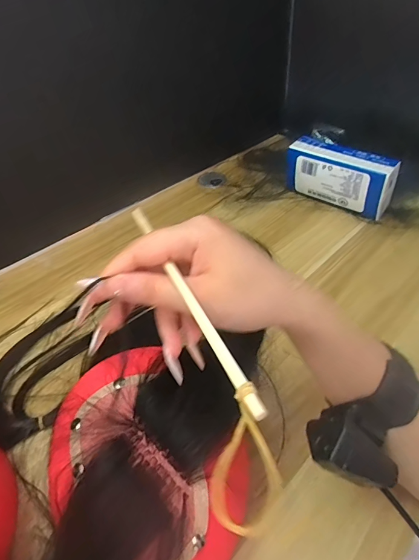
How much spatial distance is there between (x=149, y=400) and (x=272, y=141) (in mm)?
743

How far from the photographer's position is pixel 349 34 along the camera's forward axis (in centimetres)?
65.7

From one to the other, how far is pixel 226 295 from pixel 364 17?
0.63 m

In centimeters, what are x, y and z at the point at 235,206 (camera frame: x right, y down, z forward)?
(4.8, -13.5, 68.2)

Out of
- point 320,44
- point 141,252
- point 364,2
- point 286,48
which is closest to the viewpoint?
point 141,252

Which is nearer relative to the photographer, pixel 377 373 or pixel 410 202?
pixel 377 373

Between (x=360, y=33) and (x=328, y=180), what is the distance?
0.26 m

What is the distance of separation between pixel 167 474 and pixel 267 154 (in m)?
0.77

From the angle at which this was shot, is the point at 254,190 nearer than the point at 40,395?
No

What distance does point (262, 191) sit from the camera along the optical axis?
70.1 cm

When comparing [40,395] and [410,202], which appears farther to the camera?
[410,202]

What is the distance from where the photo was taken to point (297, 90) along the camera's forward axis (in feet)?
2.80

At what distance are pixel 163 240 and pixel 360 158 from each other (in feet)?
1.67

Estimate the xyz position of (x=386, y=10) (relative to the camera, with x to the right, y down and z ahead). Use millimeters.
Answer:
(266, -403, 543)

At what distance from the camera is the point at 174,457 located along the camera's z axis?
0.875 ft

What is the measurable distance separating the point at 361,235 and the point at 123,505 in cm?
51.8

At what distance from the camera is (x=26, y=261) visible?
0.61 metres

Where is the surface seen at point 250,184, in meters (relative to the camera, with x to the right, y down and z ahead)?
(0.078, -0.183, 0.716)

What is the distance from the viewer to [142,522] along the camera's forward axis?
262 millimetres

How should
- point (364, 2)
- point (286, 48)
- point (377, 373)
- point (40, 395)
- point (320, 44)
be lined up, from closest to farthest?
point (377, 373), point (40, 395), point (364, 2), point (320, 44), point (286, 48)

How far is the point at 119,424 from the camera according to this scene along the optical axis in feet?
0.90

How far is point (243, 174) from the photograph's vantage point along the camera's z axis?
29.14 inches

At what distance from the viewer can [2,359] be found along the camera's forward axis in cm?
47.8
